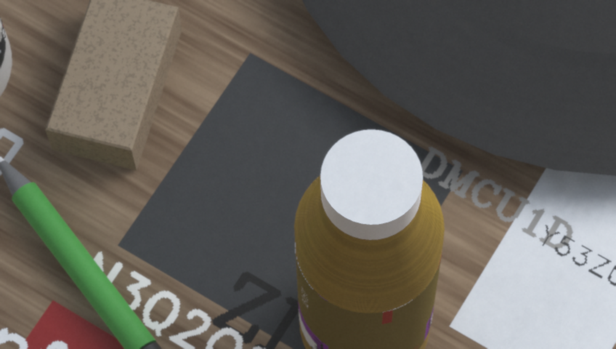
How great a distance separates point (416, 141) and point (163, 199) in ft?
0.32

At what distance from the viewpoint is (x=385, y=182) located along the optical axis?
1.859ft

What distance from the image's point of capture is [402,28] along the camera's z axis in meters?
0.73

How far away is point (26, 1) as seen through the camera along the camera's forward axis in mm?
749

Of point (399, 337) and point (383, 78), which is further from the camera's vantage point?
point (383, 78)

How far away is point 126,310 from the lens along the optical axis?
692 millimetres

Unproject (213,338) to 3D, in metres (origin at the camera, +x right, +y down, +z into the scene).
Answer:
(-0.034, 0.059, 0.698)

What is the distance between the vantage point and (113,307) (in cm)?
69.1

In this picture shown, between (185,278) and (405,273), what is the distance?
0.14 metres

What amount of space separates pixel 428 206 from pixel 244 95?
156 mm

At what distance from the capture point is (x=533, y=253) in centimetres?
70.8

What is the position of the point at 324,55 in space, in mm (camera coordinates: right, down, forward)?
(6, -45, 739)

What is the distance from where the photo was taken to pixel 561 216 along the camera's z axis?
713 millimetres

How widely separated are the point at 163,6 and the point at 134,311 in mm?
115

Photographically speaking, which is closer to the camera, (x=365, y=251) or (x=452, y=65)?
(x=365, y=251)

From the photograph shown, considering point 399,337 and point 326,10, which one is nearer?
point 399,337

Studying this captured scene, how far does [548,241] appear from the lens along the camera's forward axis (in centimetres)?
71.0
